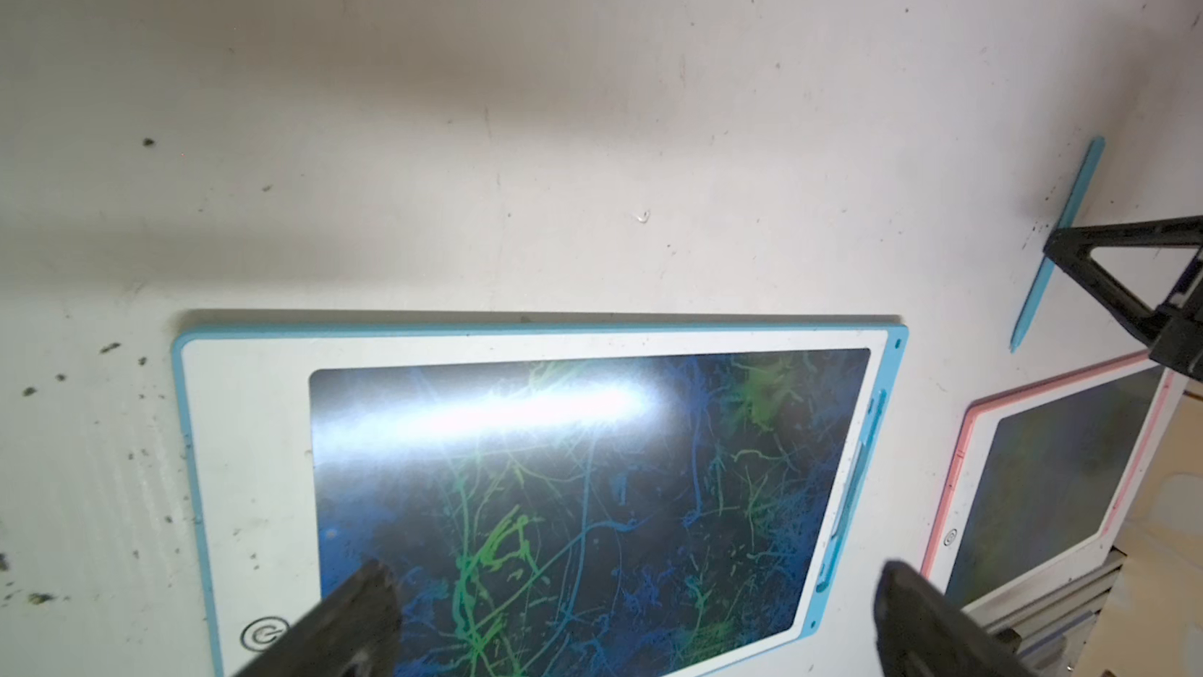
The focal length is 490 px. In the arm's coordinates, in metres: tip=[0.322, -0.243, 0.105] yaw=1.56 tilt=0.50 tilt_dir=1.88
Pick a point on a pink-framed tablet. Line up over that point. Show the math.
Pink-framed tablet: pixel (1056, 445)
Where the gripper would land: (520, 390)
Error right in the image: about 0.400 m
Error up in the image: about -0.133 m
Image right, in the arm's axes = (cos(yaw), sin(yaw)) = (cos(1.56), sin(1.56)) = (0.011, 1.000)
Image up, in the arm's axes = (-sin(yaw), cos(yaw)) = (-1.000, 0.011)
Move = error right * image right + error up * image up = 0.400 * (0.011, 1.000) + (-0.133) * (-1.000, 0.011) = (0.137, 0.399) m
New position = tip + move = (0.322, -0.243) + (0.137, 0.399) = (0.459, 0.156) m
Length of the move = sqrt(0.137^2 + 0.399^2) = 0.422 m
Already lined up (within 0.02 m)? 0.422 >= 0.02, so no
